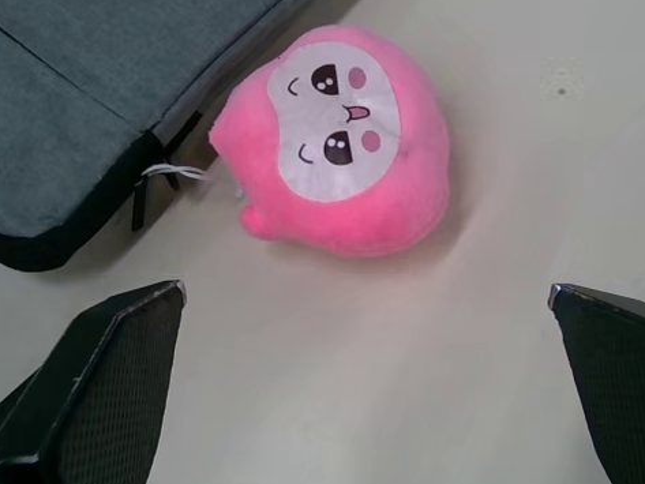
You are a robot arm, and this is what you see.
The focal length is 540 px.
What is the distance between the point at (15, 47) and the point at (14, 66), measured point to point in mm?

12 mm

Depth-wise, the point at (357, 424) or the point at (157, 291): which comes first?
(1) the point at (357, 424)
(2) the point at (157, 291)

2

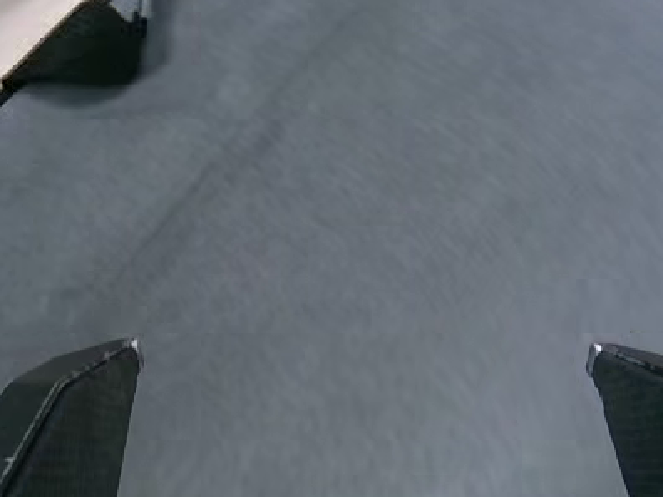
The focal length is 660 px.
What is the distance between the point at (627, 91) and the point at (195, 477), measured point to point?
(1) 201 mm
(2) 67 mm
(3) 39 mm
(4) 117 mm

1

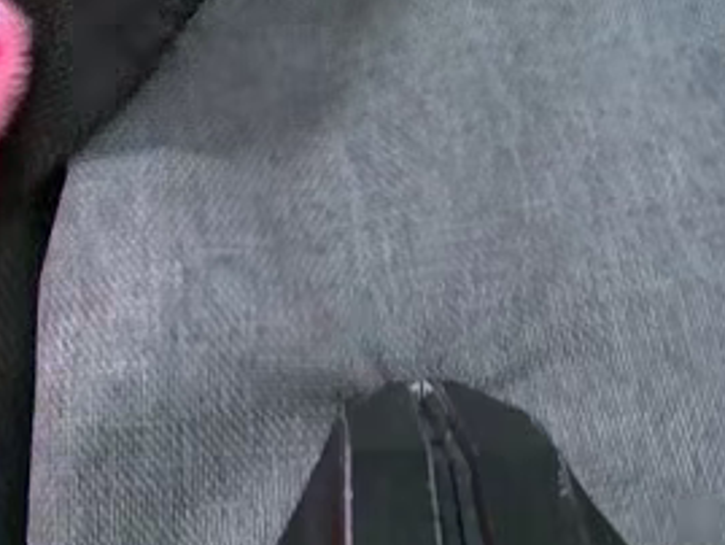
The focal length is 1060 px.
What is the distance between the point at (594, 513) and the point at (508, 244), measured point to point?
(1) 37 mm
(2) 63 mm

1

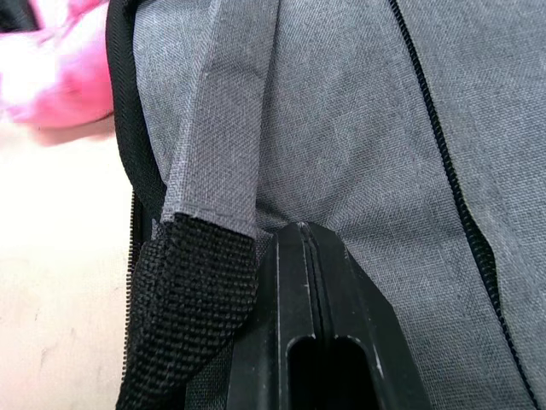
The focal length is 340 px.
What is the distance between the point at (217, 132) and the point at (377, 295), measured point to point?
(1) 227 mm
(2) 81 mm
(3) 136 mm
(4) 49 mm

4

